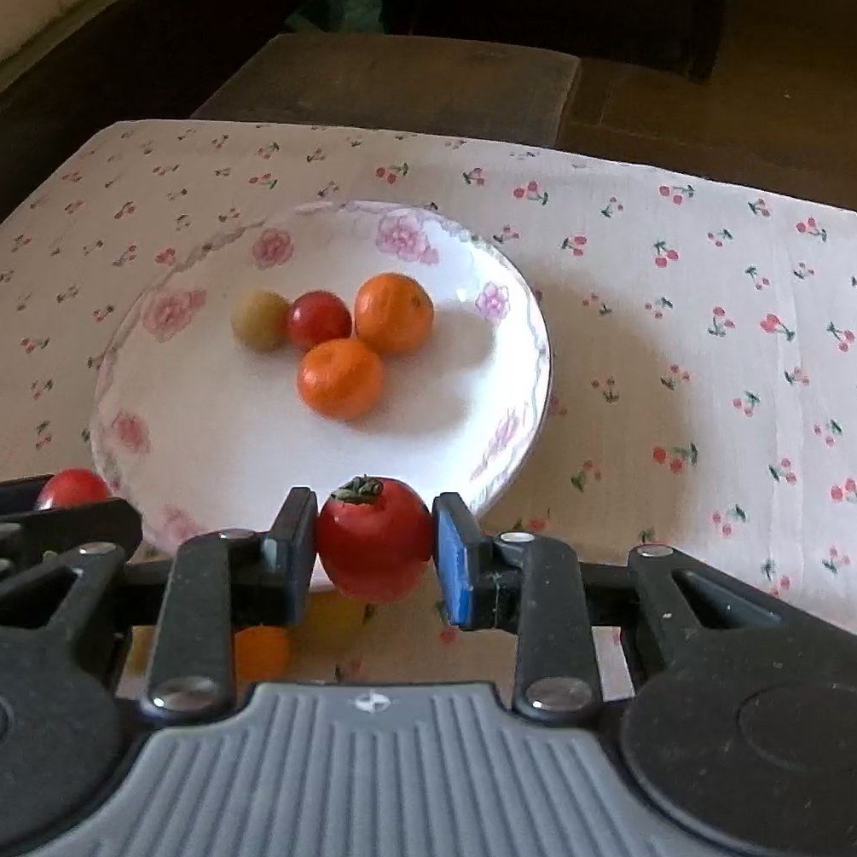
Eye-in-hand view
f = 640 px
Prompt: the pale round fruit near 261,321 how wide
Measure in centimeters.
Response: 2.5 centimeters

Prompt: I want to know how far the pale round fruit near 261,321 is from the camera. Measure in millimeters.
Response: 276 millimeters

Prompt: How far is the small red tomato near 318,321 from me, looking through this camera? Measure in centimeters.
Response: 26.5 centimeters

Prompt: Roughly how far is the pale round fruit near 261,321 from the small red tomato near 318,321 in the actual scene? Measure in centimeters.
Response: 2.9 centimeters

